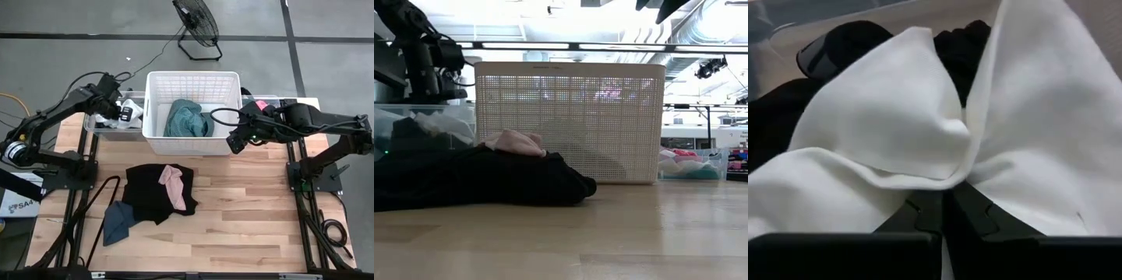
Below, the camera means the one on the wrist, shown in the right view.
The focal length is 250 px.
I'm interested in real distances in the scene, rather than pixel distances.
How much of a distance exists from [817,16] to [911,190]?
0.580ft

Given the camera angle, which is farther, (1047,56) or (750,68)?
(750,68)

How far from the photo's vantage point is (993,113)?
109 millimetres

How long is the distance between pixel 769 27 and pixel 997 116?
19.4 centimetres

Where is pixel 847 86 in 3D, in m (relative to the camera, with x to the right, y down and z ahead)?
(-0.035, -0.021, 0.099)

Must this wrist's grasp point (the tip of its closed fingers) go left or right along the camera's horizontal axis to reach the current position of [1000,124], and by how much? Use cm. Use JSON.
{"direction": "right", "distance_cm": 2.5}

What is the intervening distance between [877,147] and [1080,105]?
0.298 feet

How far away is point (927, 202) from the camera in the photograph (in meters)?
0.07

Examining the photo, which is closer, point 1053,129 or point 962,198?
point 962,198

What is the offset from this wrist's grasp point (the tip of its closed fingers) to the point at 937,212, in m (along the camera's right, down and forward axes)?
(-0.002, 0.000, -0.041)

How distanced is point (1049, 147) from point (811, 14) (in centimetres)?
19.8

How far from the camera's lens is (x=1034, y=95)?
11.4 cm

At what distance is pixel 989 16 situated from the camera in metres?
0.21

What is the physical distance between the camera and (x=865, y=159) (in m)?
0.10

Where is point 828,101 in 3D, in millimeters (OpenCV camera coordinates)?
(-43, -16, 99)

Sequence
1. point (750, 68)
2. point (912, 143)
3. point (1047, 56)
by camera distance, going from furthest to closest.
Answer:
point (750, 68)
point (1047, 56)
point (912, 143)

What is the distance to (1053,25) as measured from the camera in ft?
0.39

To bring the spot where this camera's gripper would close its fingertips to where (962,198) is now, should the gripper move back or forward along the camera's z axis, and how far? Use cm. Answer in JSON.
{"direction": "back", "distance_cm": 3.2}

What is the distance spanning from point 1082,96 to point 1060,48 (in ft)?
0.08

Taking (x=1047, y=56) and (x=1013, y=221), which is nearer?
(x=1013, y=221)

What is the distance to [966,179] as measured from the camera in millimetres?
99

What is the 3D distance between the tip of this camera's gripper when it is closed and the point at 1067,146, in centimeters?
5.9

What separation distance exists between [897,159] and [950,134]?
0.02 meters

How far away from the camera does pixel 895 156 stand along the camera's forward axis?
0.321 ft

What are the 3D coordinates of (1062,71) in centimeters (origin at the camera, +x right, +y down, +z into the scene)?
(5.7, -3.1, 11.6)

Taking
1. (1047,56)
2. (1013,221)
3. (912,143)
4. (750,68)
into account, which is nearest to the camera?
(1013,221)

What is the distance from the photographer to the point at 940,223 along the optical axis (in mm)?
64
